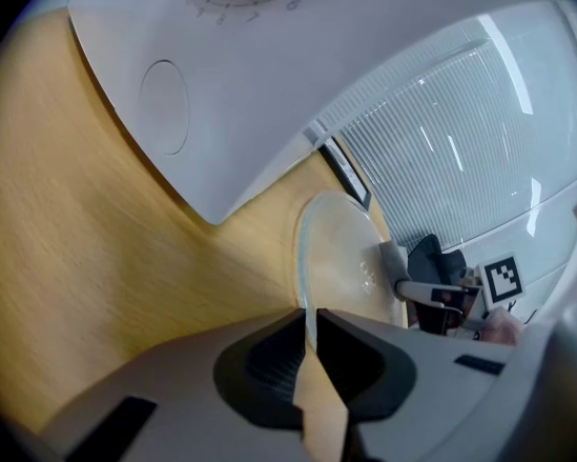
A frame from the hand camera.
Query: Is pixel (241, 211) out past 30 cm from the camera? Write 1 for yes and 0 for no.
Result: 0
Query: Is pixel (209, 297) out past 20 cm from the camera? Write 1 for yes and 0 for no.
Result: 0
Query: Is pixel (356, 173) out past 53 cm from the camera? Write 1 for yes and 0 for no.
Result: 0
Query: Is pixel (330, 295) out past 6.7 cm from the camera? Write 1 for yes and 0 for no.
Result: 1
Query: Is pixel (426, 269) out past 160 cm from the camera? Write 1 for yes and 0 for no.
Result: 0
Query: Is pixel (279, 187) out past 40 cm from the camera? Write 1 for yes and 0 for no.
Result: 0
